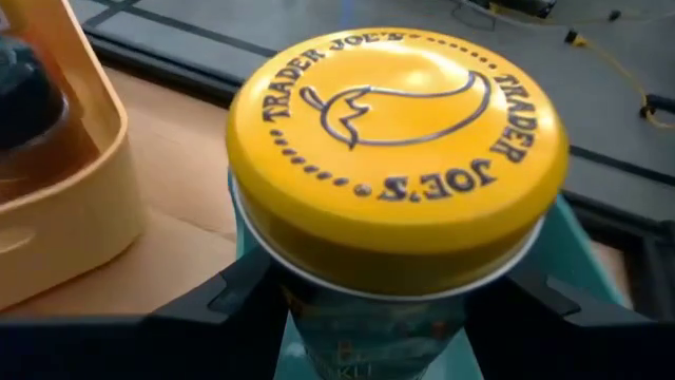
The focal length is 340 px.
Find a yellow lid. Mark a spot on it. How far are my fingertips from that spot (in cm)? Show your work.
Where the fingertips would meet: at (368, 248), depth ≈ 10.9 cm
Yellow lid: at (397, 140), depth ≈ 5.3 cm
Forward = object depth − fingertip depth = 5.3 − 10.9 = -5.6 cm
Right of the fingertips ≈ -0.1 cm
Down from the fingertips ≈ -2.6 cm
Distance = √(forward² + right² + down²) = √((-5.6)² + (-0.1)² + (-2.6)²) = 6.2 cm
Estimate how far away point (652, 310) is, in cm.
20.0
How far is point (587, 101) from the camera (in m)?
1.903
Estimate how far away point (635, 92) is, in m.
2.021
